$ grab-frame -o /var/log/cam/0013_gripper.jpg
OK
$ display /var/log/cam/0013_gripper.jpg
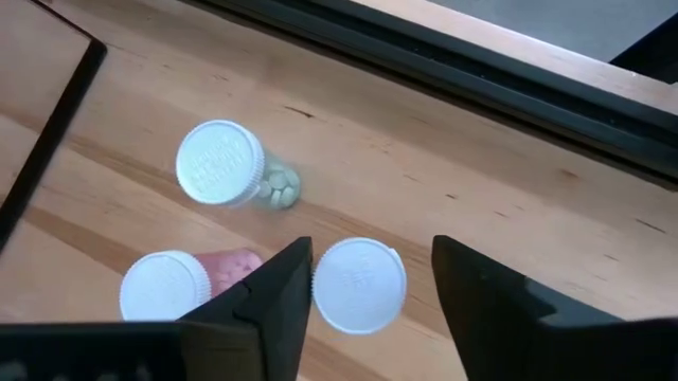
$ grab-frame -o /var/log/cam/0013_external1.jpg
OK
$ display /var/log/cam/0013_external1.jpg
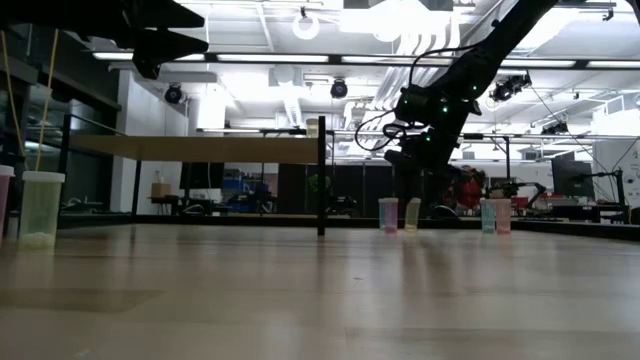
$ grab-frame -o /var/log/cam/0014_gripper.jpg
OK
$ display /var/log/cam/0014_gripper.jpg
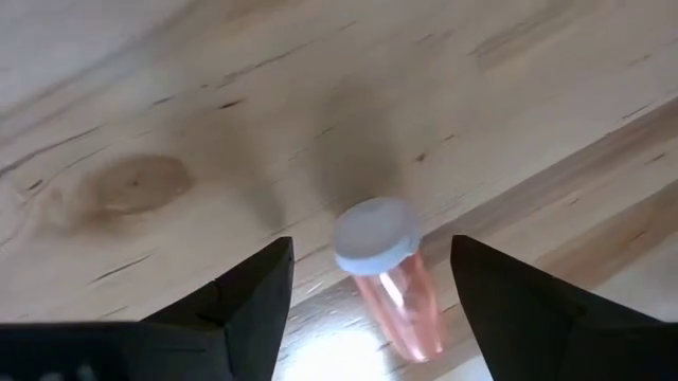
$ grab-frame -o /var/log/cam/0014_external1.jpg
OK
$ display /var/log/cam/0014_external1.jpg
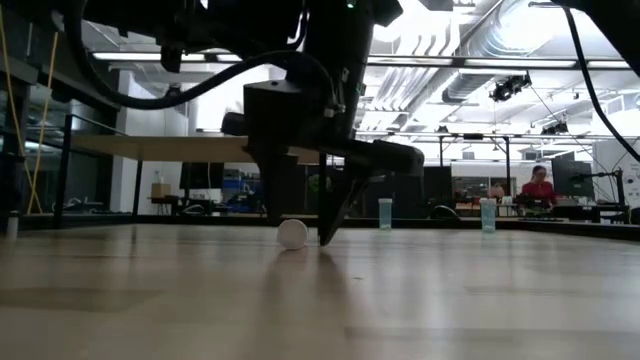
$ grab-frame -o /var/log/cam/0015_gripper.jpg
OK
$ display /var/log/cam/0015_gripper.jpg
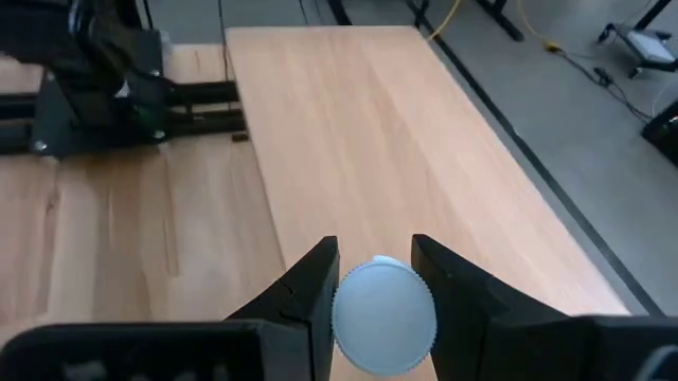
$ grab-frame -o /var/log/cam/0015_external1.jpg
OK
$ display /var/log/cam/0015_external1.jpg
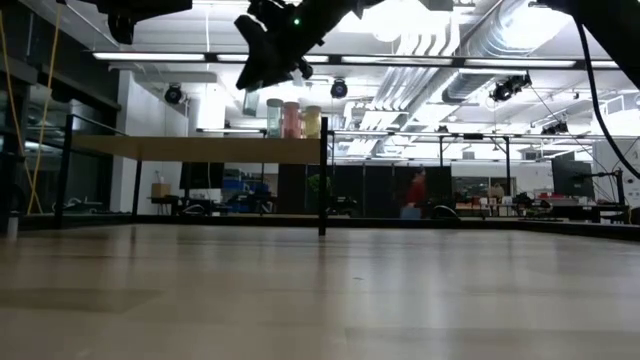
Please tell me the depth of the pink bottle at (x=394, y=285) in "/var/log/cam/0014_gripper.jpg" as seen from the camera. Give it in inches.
5 in
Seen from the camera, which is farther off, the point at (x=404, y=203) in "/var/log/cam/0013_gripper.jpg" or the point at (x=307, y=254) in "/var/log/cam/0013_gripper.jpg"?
The point at (x=404, y=203) in "/var/log/cam/0013_gripper.jpg"
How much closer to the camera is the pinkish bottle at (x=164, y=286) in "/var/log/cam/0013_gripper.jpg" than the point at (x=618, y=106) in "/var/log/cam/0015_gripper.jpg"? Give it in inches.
86 in
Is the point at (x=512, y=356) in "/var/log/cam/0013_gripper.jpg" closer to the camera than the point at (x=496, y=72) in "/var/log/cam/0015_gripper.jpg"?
Yes
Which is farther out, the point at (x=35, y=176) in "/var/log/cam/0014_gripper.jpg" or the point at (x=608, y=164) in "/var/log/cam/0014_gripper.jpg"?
The point at (x=608, y=164) in "/var/log/cam/0014_gripper.jpg"
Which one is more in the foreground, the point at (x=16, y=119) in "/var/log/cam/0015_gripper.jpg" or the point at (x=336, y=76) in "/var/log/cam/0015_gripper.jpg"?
The point at (x=336, y=76) in "/var/log/cam/0015_gripper.jpg"
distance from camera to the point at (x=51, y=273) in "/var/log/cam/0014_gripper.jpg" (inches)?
4 in
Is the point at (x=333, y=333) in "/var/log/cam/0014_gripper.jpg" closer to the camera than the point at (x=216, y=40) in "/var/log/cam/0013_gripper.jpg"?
Yes
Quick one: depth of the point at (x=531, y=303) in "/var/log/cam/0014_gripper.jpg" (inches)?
3 in
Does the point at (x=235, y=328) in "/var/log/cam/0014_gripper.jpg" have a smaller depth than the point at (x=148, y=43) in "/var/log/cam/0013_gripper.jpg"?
Yes
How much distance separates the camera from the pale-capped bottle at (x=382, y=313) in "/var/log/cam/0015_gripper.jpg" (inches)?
3 in
